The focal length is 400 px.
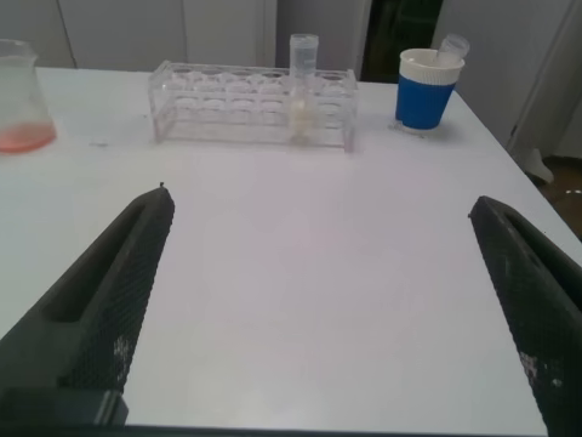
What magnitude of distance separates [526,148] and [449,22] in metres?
0.657

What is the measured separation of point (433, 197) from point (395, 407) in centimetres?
23.5

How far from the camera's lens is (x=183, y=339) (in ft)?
0.859

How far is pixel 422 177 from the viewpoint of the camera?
0.433 meters

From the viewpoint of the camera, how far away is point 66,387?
6.5 centimetres

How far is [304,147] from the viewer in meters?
0.478

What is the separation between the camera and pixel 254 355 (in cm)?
25.4

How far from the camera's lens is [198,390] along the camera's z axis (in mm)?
234

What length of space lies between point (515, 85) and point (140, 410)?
1.651 m

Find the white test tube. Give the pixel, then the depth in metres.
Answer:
[302,83], 0.445 metres

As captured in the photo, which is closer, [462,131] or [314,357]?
[314,357]

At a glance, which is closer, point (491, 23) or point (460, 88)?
point (491, 23)

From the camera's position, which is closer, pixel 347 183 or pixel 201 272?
pixel 201 272

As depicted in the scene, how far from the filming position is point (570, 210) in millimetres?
1550

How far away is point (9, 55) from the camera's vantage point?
0.421m

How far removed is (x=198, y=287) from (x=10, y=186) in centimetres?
24.8

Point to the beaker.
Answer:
(0, 95)

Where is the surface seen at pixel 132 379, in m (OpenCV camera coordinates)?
(-0.097, 0.099, 0.239)

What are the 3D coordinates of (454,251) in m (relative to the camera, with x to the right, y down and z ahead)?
(0.141, 0.029, 0.340)
